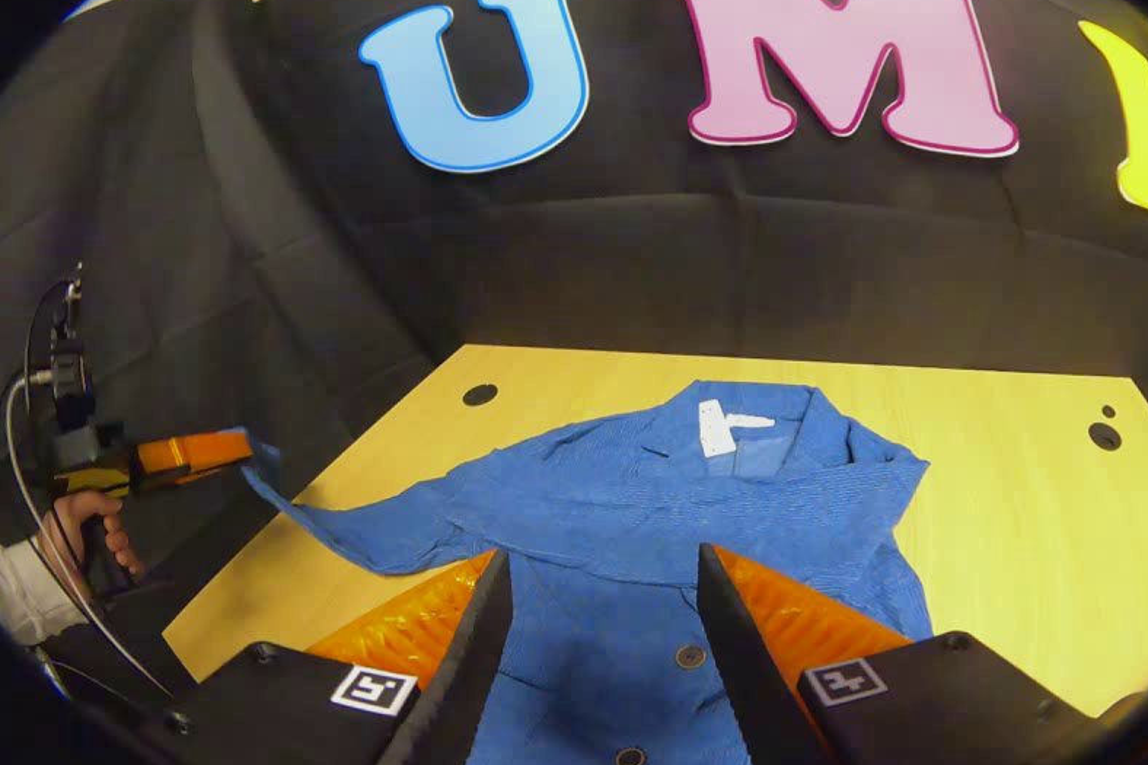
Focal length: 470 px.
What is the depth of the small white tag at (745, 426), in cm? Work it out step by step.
Actual size ≈ 8.3 cm
Opposite edges: (699, 429), (772, 425)
Apparent size = √((772 - 699)² + (429 - 425)²) = 73 px
Depth = focal length × actual size / apparent size = 470 × 8.3 / 73 = 53.4 cm
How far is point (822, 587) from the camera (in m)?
0.287
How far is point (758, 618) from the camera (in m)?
0.097
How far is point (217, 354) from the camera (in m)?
0.633
